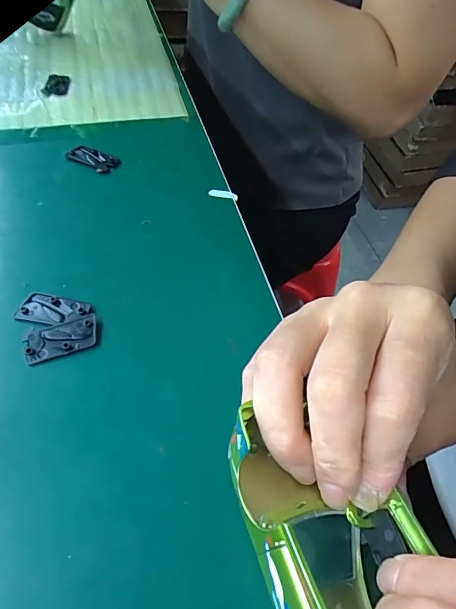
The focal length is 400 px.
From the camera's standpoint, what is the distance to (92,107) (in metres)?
0.31

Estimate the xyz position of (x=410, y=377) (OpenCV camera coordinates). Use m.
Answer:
(0.058, 0.023, 0.128)

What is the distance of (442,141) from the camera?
47.11 inches

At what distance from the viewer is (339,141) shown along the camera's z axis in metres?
0.47

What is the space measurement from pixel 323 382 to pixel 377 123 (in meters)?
0.31

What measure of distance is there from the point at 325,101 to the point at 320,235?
0.768 feet

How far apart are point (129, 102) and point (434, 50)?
0.24 metres

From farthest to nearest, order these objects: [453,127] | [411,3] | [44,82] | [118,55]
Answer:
[453,127], [118,55], [44,82], [411,3]

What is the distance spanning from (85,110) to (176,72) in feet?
0.31

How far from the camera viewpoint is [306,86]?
1.125 feet

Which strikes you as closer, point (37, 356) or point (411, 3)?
point (37, 356)

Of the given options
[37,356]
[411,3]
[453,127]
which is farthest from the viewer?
[453,127]

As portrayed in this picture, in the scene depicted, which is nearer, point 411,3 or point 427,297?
point 427,297

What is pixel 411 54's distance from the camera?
1.038 ft

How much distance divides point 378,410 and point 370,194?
1356 millimetres

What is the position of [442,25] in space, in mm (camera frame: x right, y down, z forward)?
(160, -208, 298)

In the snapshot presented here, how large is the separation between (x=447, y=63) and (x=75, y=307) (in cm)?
34.4

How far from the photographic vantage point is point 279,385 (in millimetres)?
136

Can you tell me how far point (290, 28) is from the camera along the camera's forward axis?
12.25 inches

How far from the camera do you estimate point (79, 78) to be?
13.15 inches

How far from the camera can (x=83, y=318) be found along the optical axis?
195 mm

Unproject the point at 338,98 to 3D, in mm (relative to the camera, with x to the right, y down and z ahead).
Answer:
(96, -178, 347)

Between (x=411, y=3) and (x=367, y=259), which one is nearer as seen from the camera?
(x=411, y=3)
